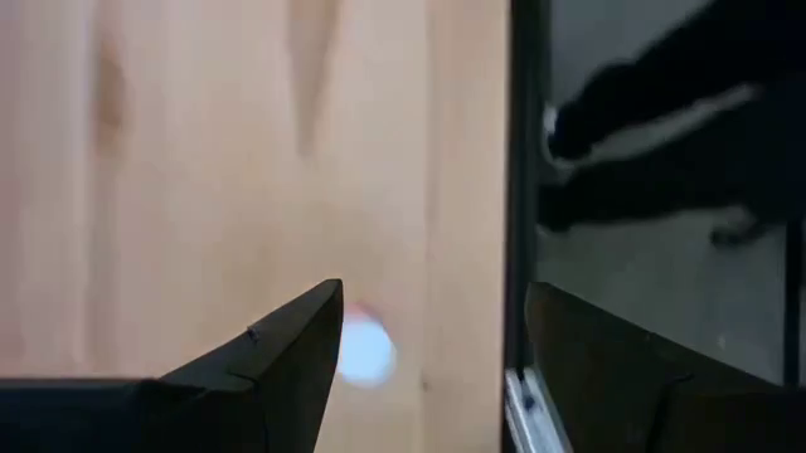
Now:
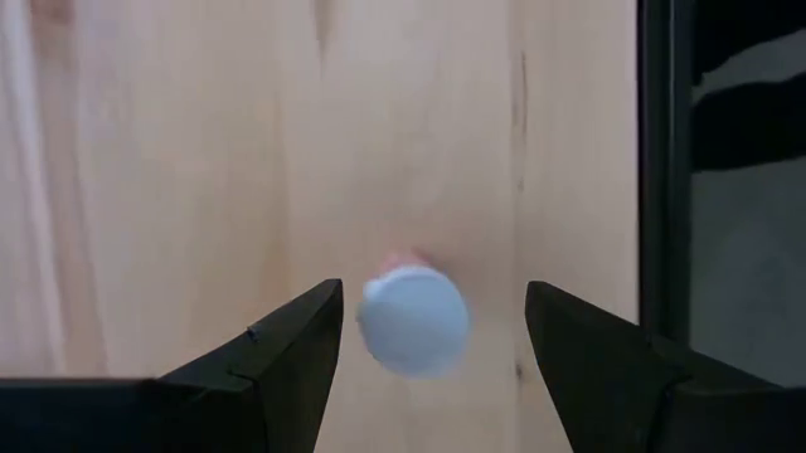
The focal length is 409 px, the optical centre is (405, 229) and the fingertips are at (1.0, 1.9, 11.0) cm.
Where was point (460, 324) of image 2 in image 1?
[389, 350]
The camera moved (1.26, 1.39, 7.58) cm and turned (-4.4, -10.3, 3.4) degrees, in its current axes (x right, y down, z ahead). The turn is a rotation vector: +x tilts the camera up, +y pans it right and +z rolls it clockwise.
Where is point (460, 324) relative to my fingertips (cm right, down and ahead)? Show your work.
In image 1: (389, 350)
Lens distortion: small
Without the rotation = (389, 350) rotated by (4.4, 10.3, -3.4) degrees = (469, 316)
Parallax in x = 469 - 460 = 9 px, too small to triangulate
Estimated depth ~ 10.0 cm
Right of the camera = (x - centre x) * depth / focal length = (460 - 405) * 10.0 / 409 = 1.3 cm
Down from the camera = (y - centre y) * depth / focal length = (324 - 229) * 10.0 / 409 = 2.3 cm
Offset = (right, down, depth) - fingertips = (1.3, 2.3, 10.0) - (1.0, 1.9, 11.0) = (0.3, 0.4, -1.0) cm
Between the fingers? yes
